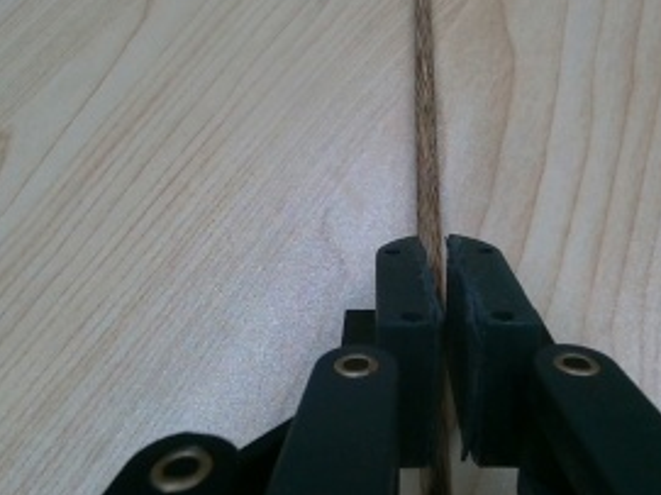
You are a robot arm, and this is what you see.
Of pixel [198, 3] and pixel [428, 225], the more remote from the camera is pixel [198, 3].
The z-distance from the camera to pixel [496, 335] is 2.8 inches.
Between pixel [428, 225] and pixel [628, 410], the distance is 2.7 inches.
The z-distance from the camera to pixel [86, 28] is 6.8 inches.
From the viewpoint of this photo, pixel [171, 335] is 4.6 inches away.
